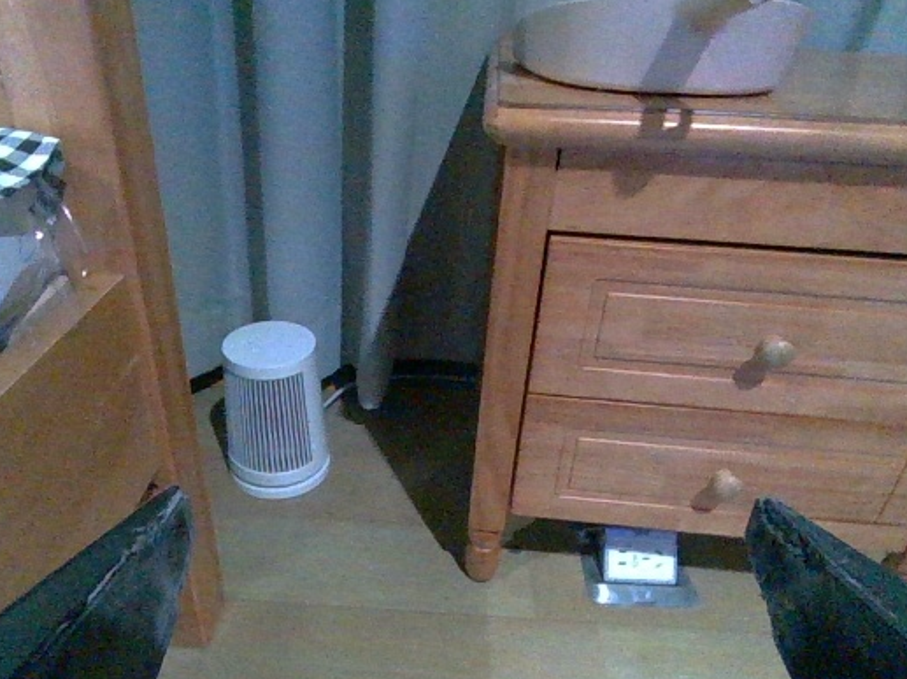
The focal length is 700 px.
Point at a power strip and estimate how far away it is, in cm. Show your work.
Location: (639, 555)
Opposite edges: (601, 554), (677, 557)
Size in the image = √((677 - 601)² + (557 - 554)²) = 76 px
Real size ≈ 8.3 cm
Distance = focal length × real size / size in the image = 700 × 8.3 / 76 = 76.4 cm
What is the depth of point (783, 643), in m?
0.093
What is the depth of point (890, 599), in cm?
7.6
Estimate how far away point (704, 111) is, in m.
0.485
